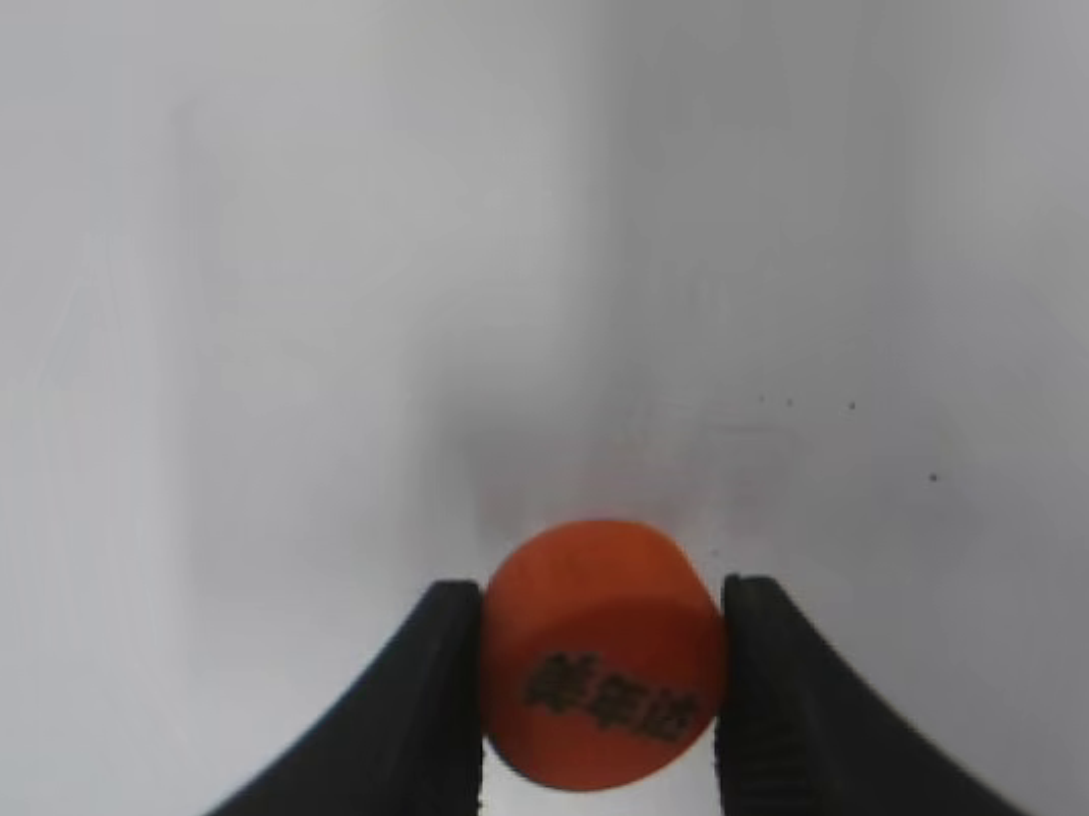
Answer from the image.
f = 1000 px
Query: Can I get the width of the small orange cap? Reply in plain English.
Result: It measures about 3cm.
Query: From where this photo was taken, how far away is the small orange cap? Reply in plain English.
Result: About 10cm.
